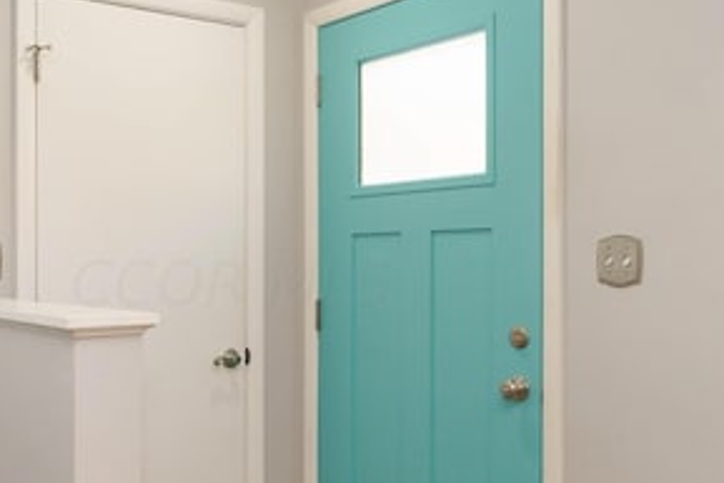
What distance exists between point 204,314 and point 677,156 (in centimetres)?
153

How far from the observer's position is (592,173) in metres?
2.36

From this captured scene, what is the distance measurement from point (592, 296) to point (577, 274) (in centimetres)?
7

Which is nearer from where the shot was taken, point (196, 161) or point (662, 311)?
point (662, 311)

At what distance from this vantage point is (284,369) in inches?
125

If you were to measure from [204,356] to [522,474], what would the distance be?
3.61 ft

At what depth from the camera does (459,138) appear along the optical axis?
271 centimetres

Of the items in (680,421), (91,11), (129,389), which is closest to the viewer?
(129,389)

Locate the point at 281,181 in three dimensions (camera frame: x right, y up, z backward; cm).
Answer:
(-29, 21, -319)

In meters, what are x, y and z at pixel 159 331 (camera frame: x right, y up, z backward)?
(-0.67, -0.30, -2.88)

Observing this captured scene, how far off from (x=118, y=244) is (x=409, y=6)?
3.82ft

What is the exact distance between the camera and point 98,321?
4.96 feet

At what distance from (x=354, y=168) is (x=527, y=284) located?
0.79 m

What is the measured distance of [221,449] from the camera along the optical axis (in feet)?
9.83

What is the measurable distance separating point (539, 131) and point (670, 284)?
1.74 feet

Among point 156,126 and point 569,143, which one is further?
point 156,126

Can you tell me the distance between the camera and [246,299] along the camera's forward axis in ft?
10.1

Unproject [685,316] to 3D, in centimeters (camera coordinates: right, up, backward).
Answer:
(72, -17, -217)

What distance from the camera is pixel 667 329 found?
7.22ft

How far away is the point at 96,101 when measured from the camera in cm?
274

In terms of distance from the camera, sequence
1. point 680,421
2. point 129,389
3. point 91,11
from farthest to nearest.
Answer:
point 91,11 > point 680,421 > point 129,389

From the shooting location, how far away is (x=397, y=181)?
9.51 ft

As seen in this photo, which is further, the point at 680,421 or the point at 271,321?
the point at 271,321
